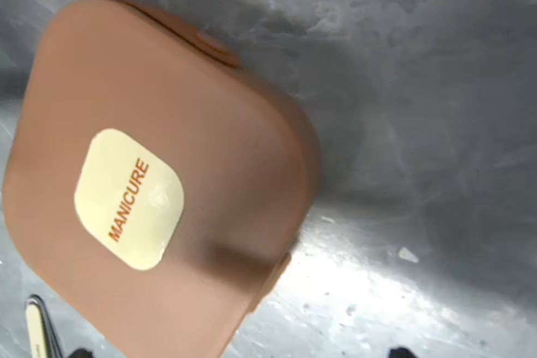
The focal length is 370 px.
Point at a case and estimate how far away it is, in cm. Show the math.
Location: (159, 180)
Edge pixels: (27, 89), (277, 278)
Size in the image = √((277 - 27)² + (278 - 89)²) = 313 px
Real size ≈ 10.2 cm
Depth = focal length × real size / size in the image = 370 × 10.2 / 313 = 12.1 cm
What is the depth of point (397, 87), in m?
0.113
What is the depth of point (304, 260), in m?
0.134
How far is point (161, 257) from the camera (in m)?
0.118
